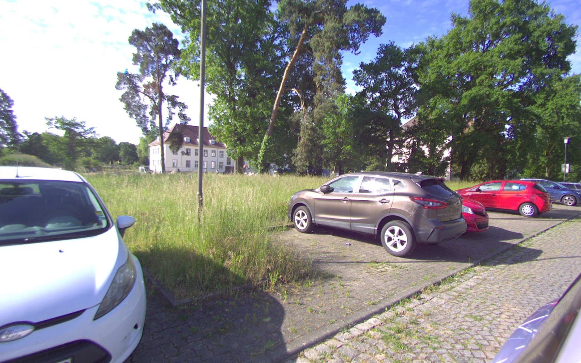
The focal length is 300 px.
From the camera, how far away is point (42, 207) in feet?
11.3

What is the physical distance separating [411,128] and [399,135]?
4678mm

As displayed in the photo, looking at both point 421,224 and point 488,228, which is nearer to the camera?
point 421,224

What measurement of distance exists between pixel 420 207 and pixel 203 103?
4.26m

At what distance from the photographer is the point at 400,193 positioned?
580 cm

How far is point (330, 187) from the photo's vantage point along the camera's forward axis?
7165mm

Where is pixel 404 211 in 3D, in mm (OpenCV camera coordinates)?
(2239, 604, 5690)

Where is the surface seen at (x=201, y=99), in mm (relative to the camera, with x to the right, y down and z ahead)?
(-1429, -1256, 5031)

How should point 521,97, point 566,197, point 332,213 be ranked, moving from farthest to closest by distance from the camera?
point 521,97 → point 566,197 → point 332,213

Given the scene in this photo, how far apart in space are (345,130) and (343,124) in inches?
137

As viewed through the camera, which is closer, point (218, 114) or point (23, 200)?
point (23, 200)

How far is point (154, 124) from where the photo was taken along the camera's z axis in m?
45.0

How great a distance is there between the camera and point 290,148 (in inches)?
1340

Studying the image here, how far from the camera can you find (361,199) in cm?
642

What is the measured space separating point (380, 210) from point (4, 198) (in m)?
5.95

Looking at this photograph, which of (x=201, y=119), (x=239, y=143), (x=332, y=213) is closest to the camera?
(x=201, y=119)

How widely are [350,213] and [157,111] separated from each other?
42298 millimetres

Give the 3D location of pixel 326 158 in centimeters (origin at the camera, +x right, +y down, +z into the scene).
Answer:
(814, -396, 6186)

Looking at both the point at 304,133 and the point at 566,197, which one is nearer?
the point at 566,197

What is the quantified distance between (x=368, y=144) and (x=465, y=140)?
1299 centimetres

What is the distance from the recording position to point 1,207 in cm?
383

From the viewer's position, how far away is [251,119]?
105 feet

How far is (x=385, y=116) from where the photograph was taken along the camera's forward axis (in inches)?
1258
